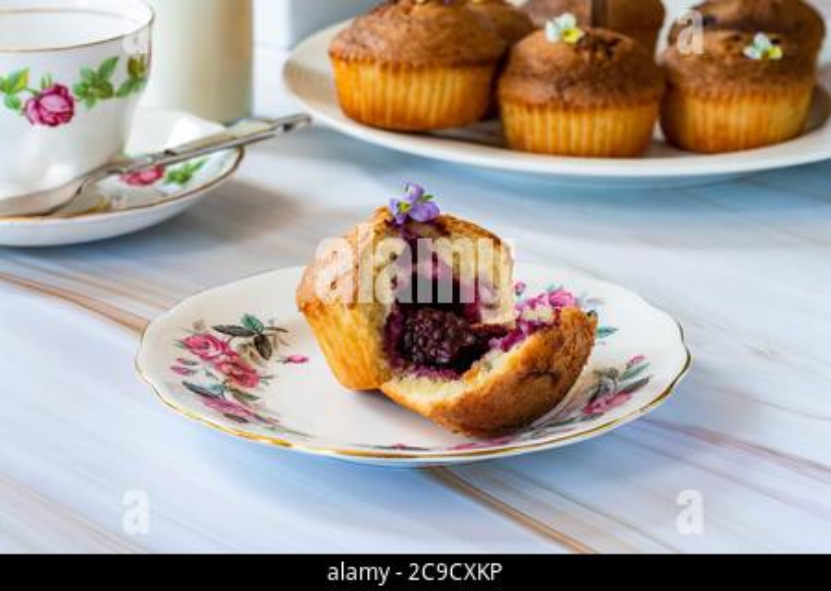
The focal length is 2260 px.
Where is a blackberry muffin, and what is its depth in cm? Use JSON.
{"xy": [449, 329], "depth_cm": 66.3}
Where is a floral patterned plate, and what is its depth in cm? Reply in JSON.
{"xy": [320, 416], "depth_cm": 67.3}
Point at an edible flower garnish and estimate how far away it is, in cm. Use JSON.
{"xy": [414, 205], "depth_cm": 67.8}
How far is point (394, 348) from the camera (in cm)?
67.0
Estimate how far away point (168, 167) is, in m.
0.877
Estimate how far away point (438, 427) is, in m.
0.664
